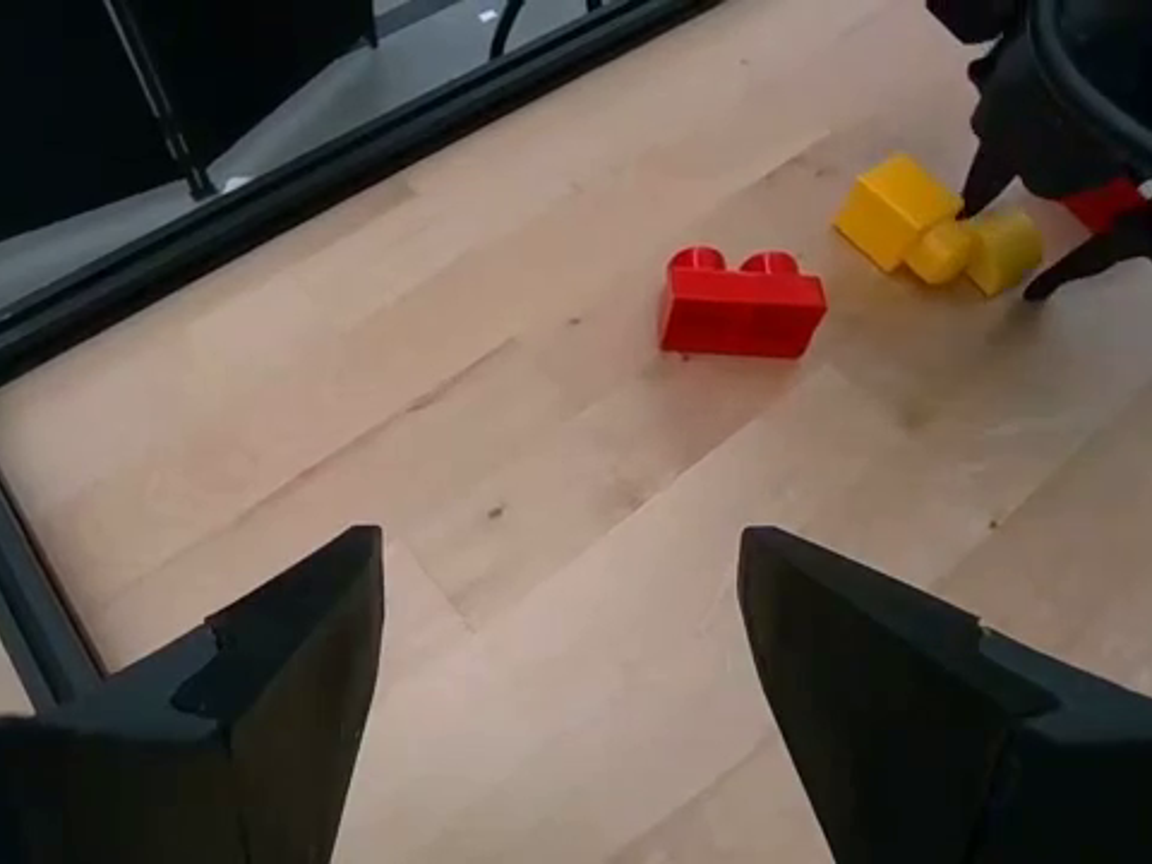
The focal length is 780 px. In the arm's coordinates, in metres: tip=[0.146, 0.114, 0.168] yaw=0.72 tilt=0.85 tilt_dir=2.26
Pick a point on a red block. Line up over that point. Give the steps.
Red block: pixel (742, 298)
Where the gripper would land: (503, 749)
Gap right in the image ≈ 0.099 m
Gap up in the image ≈ 0.170 m
Image right, in the arm's axes = (cos(yaw), sin(yaw)) = (cos(0.72), sin(0.72)) = (0.752, 0.659)
Image up, in the arm's axes = (-sin(yaw), cos(yaw)) = (-0.659, 0.752)
Move = gap right × image right + gap up × image up = 0.099 × (0.752, 0.659) + 0.170 × (-0.659, 0.752) = (-0.038, 0.193) m
Target = tip + move = (0.146, 0.114) + (-0.038, 0.193) = (0.108, 0.307) m
Distance to move = √((-0.038)² + 0.193²) = 0.197 m
Already lined up (within 0.02 m)? 0.197 ≥ 0.02, so no
